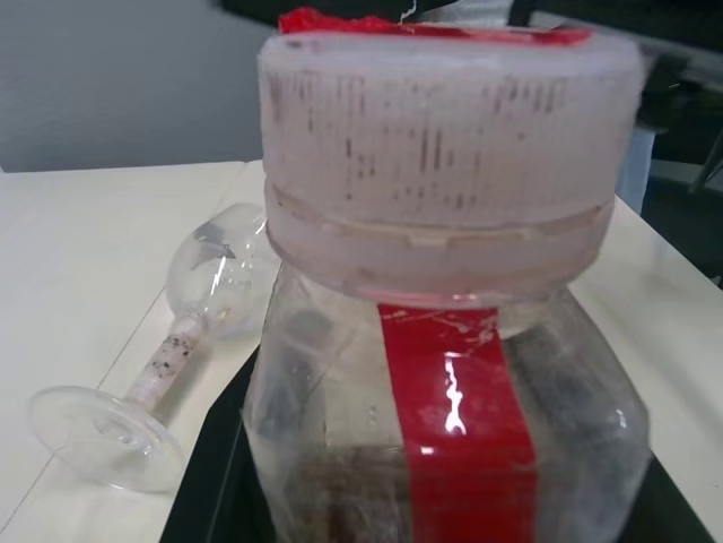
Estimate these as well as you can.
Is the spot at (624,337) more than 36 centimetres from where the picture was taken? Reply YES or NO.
NO
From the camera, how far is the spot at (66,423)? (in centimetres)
approx. 22.7 centimetres
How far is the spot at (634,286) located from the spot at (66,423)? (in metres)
approx. 0.361 metres
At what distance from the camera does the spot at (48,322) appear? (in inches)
approx. 13.1 inches
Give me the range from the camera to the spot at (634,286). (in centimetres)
approx. 31.2 centimetres
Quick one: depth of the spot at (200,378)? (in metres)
approx. 0.267 metres
